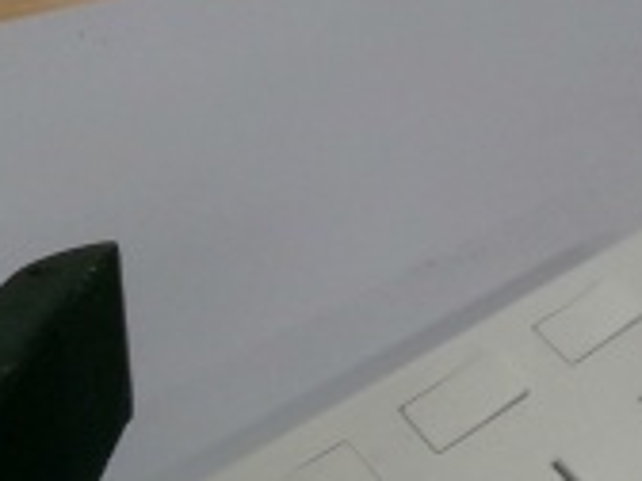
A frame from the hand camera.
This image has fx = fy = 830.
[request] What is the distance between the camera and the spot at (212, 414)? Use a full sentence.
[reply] By my estimate, the spot at (212, 414) is 8in from the camera.
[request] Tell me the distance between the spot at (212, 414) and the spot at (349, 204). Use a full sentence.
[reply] A string stretched from the spot at (212, 414) to the spot at (349, 204) would measure 3in.
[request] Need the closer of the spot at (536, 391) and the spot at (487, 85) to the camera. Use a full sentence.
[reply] The nearer to the camera, of the spot at (536, 391) and the spot at (487, 85), is the spot at (536, 391).
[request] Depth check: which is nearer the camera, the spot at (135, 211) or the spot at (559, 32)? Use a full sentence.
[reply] Of the spot at (135, 211) and the spot at (559, 32), nearest the camera position is the spot at (135, 211).
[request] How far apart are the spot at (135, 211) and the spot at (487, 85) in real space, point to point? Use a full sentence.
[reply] Between the spot at (135, 211) and the spot at (487, 85), the distance is 6in.
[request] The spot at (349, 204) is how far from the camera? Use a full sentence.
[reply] Relative to the camera, the spot at (349, 204) sits at a depth of 11in.
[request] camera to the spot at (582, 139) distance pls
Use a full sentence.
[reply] By my estimate, the spot at (582, 139) is 12in from the camera.
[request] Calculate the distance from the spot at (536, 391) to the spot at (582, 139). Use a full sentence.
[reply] As the crow flies, the spot at (536, 391) to the spot at (582, 139) is 6in.
